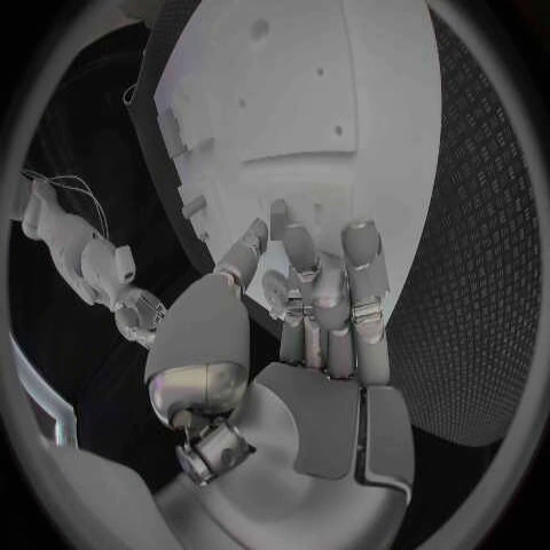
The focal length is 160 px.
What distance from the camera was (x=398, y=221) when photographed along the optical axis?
8.5 cm

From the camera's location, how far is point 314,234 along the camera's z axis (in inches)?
5.10

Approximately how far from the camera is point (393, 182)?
0.075 meters

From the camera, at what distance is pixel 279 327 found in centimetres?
34.0

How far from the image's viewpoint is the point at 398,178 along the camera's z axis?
2.81 inches

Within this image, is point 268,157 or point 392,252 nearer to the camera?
point 392,252

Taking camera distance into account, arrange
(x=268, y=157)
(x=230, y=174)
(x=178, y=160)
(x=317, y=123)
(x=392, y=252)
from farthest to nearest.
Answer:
(x=178, y=160)
(x=230, y=174)
(x=268, y=157)
(x=392, y=252)
(x=317, y=123)

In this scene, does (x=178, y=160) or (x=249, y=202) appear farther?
(x=178, y=160)

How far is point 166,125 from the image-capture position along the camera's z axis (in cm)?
14.8

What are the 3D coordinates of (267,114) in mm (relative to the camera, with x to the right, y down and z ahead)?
(-7, -98, 93)

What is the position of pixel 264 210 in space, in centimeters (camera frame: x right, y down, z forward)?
(-1.3, -5.4, 15.5)

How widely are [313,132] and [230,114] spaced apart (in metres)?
0.092

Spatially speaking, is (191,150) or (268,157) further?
(191,150)

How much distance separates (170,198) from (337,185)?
1.609ft

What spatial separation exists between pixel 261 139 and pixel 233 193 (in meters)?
0.084

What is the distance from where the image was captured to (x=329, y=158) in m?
0.094

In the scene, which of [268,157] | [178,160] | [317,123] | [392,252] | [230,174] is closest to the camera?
[317,123]

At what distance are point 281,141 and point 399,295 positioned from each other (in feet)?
0.456

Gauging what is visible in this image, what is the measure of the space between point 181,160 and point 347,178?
0.282 metres

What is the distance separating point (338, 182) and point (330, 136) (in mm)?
25

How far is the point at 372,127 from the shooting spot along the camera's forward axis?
0.066 meters

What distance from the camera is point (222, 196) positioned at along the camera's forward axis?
0.199m

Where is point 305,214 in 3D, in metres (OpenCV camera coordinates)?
(0.023, -0.041, 0.125)
